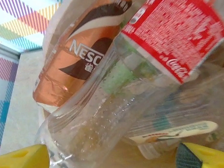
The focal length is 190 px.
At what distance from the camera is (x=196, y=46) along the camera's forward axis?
124mm

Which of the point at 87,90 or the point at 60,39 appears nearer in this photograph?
the point at 87,90

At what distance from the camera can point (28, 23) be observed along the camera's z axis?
0.586 meters

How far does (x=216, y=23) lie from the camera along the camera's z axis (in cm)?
12.0

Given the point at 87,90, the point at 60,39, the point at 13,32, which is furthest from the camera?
the point at 13,32

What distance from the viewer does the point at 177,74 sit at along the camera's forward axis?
0.425ft

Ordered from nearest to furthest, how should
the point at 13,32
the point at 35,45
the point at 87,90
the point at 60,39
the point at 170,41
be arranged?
the point at 170,41, the point at 87,90, the point at 60,39, the point at 13,32, the point at 35,45

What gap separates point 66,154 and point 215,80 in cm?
14.0

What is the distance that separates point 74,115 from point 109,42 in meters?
0.076

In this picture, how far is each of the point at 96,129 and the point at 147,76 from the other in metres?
0.061

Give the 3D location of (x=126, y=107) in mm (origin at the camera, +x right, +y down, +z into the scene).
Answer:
(12, 18, 151)

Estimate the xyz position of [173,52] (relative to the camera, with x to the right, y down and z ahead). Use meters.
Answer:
(0.039, -0.020, 0.123)

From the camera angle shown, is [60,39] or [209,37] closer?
[209,37]

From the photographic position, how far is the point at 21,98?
2.343 feet

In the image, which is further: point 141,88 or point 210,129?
point 210,129

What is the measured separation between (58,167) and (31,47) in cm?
70.0

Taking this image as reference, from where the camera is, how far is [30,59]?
0.752 m

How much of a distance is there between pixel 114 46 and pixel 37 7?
449 mm

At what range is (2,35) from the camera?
68.3 centimetres

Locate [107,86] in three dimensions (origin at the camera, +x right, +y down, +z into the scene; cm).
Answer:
(-0.3, 0.2, 15.2)

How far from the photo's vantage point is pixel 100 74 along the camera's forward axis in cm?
15.9

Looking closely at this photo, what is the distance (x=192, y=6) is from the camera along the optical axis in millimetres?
118

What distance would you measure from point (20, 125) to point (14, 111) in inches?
2.73
